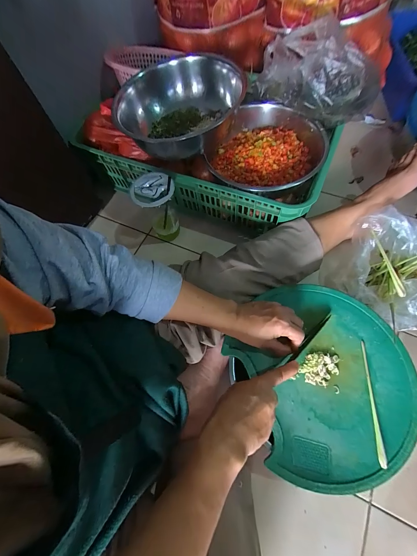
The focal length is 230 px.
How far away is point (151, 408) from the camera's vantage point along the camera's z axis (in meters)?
0.345

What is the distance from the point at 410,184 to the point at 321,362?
0.376 meters

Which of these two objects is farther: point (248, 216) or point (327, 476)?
point (248, 216)

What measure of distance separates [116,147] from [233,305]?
442mm

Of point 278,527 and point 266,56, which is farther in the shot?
point 266,56

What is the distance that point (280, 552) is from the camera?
1.150 ft

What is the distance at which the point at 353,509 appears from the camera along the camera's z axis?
36.6 cm

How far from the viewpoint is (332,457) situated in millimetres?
332

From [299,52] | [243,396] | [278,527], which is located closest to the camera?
[243,396]

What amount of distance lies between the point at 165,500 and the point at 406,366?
0.384 meters

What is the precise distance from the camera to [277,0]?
465 mm

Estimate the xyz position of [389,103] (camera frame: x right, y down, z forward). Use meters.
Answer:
(0.506, -0.490, 0.655)

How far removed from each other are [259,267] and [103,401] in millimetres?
318

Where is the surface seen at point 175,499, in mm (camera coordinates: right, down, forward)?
(-31, 205, 217)

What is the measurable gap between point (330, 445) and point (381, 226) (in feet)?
1.296

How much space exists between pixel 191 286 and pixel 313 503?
1.307 feet

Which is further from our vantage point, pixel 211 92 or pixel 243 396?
pixel 211 92

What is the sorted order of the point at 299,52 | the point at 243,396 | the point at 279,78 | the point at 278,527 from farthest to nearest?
the point at 279,78
the point at 299,52
the point at 278,527
the point at 243,396

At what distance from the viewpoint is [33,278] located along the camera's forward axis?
0.715 ft

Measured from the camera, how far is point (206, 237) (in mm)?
586

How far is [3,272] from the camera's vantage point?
0.192 m

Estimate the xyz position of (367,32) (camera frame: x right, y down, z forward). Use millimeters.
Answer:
(340, -528, 502)

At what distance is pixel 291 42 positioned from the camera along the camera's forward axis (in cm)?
41.1
